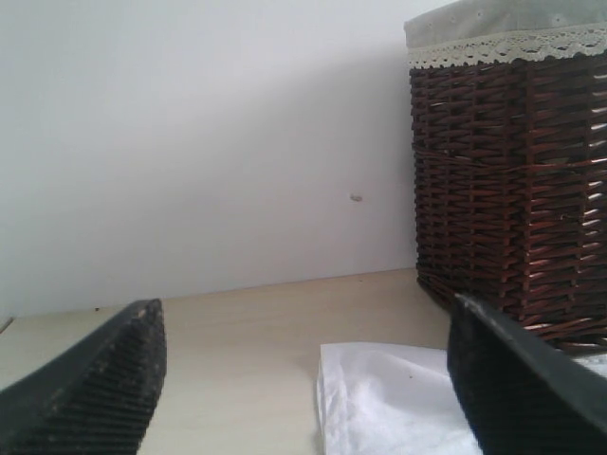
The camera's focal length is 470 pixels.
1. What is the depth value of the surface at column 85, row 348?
9.0 centimetres
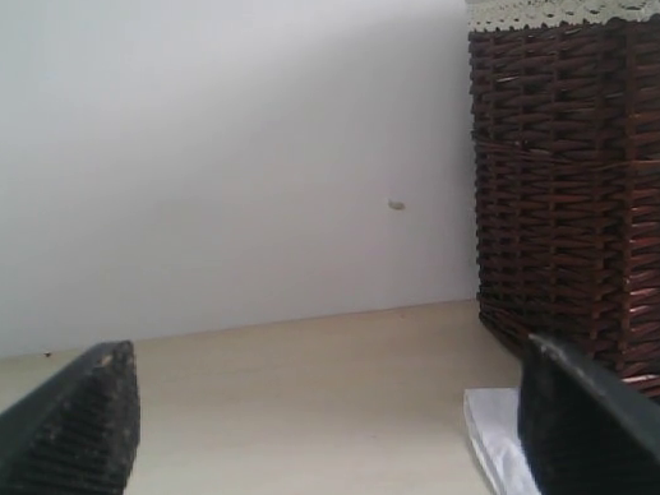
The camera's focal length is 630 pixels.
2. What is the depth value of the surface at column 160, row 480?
47.1 centimetres
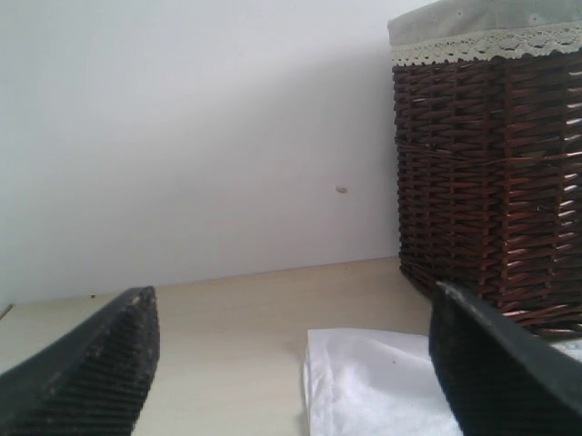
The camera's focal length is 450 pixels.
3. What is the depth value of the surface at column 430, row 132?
52.3 centimetres
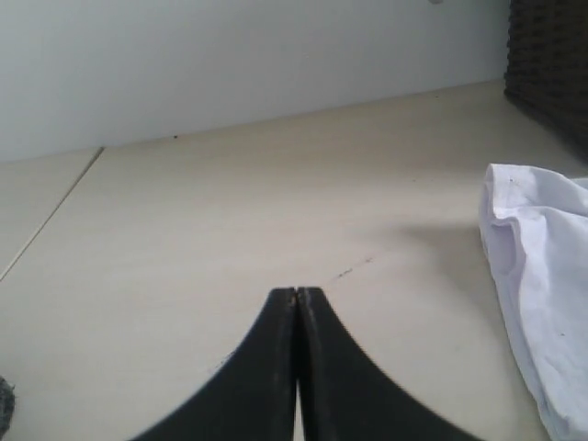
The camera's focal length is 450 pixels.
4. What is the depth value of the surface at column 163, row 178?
57.4 centimetres
